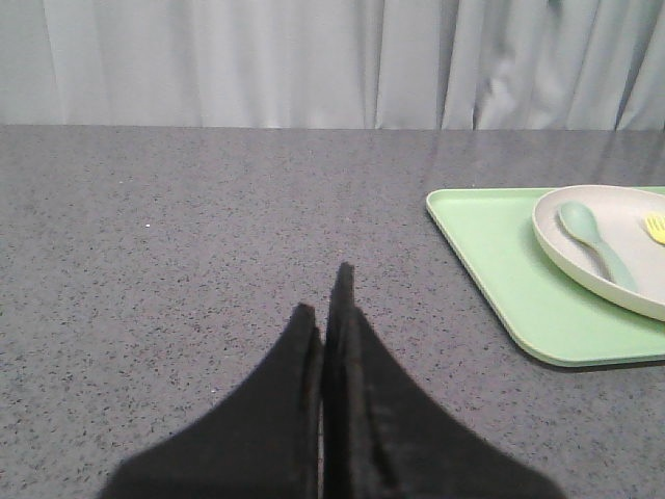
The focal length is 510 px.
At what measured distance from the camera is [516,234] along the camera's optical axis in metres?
0.525

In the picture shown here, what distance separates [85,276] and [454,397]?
0.306m

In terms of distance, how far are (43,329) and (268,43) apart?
0.483 metres

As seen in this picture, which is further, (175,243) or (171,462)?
(175,243)

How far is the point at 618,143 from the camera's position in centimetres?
80.1

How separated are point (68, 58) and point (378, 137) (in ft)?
1.413

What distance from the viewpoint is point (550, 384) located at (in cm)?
35.4

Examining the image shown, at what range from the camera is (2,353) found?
13.56 inches

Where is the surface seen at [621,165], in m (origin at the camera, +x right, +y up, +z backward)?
(0.404, 0.085, -0.719)

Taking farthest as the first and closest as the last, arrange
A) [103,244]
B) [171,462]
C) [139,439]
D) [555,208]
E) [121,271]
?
[555,208] > [103,244] > [121,271] > [139,439] > [171,462]

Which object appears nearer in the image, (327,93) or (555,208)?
(555,208)

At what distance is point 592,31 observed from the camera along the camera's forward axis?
77.5 centimetres

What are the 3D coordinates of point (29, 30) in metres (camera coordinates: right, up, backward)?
(-0.380, 0.245, -0.643)

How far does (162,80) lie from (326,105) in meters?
0.233

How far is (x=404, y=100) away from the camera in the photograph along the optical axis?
30.49 inches

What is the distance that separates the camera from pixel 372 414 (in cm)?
7.1

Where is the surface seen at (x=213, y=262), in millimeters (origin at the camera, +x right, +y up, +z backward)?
(-106, -32, -452)

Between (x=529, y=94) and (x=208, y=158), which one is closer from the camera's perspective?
(x=208, y=158)

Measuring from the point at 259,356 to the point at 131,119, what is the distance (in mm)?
495

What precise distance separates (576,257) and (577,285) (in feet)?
0.147

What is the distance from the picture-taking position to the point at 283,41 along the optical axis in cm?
70.6

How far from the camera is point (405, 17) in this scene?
2.323ft

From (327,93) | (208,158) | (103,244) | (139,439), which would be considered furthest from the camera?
(327,93)
